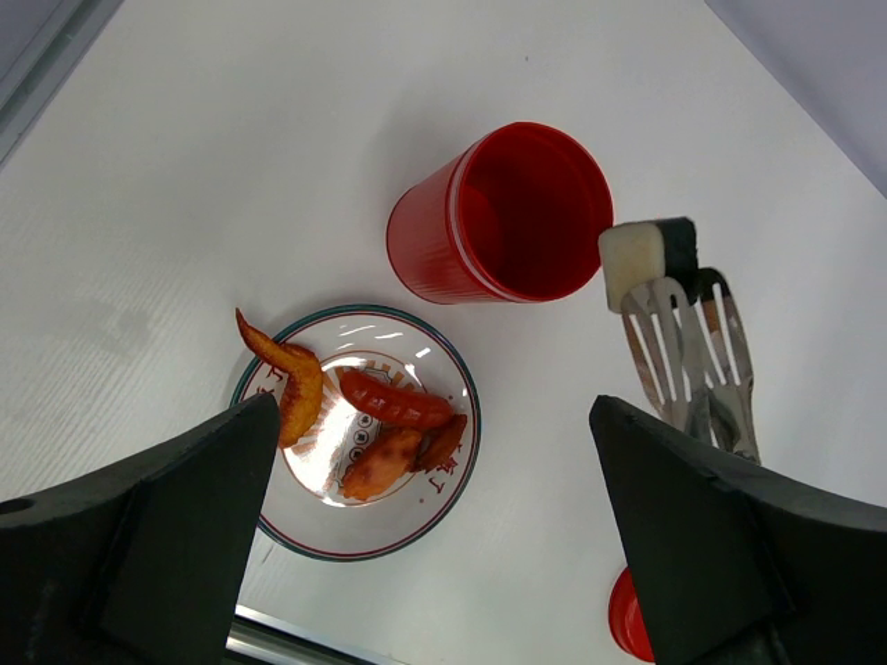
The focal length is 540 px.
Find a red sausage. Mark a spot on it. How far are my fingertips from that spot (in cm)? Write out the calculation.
Where the fingertips would meet: at (438, 407), depth ≈ 14.9 cm
Red sausage: at (392, 405), depth ≈ 41.5 cm
Forward = object depth - fingertip depth = 41.5 - 14.9 = 26.6 cm
Right of the fingertips ≈ -3.8 cm
Down from the fingertips ≈ 3.3 cm
Total distance = √(forward² + right² + down²) = √(26.6² + (-3.8)² + 3.3²) = 27.1 cm
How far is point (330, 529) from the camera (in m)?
0.420
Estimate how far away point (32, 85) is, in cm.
35.1
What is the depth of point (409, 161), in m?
0.444
